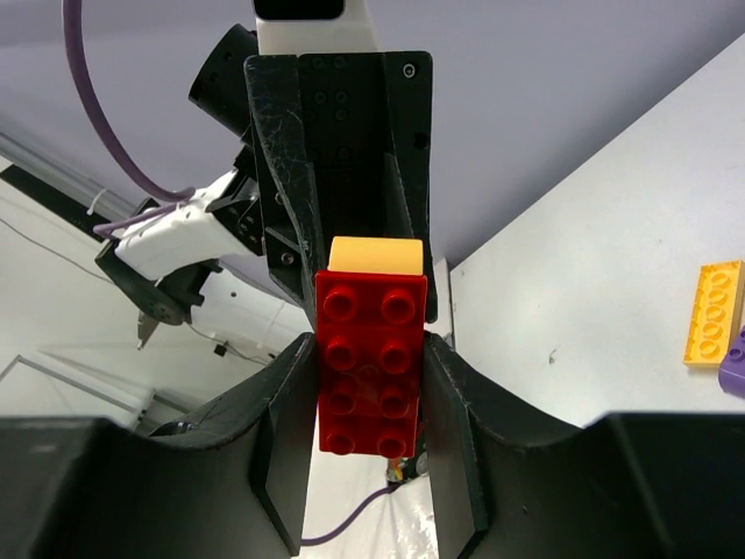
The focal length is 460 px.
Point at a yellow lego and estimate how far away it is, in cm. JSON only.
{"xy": [717, 303], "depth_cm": 37.2}
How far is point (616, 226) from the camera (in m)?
0.525
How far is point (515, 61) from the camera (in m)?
0.607
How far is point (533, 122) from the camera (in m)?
0.655
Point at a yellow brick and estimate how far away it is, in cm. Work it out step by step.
Pixel: (368, 255)
Opposite edges: (331, 254), (423, 257)
Span in pixels = √((423 − 331)² + (257 − 254)²) = 92 px
Real span ≈ 2.7 cm
Depth = focal length × real span ÷ span in pixels = 460 × 2.7 ÷ 92 = 13.5 cm
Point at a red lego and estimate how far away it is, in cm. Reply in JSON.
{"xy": [370, 313], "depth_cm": 13.0}
